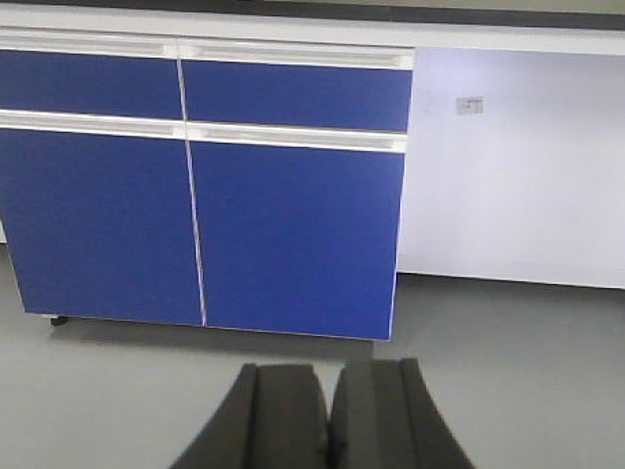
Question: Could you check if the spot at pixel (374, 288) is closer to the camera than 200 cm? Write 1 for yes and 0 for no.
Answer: 1

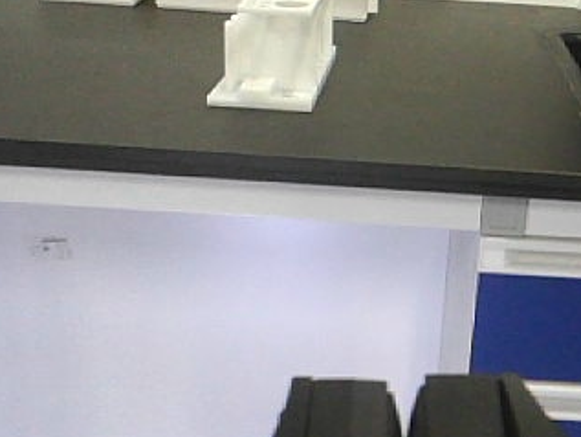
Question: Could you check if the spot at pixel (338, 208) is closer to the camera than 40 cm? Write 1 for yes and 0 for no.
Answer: 0

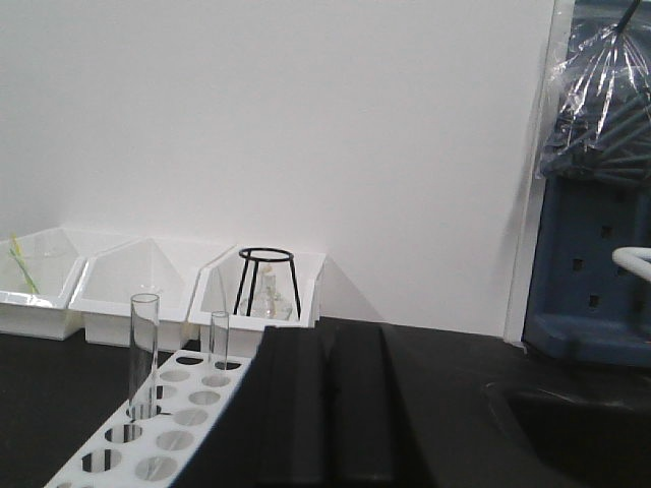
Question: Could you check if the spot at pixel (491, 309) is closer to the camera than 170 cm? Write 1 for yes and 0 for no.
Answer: 1

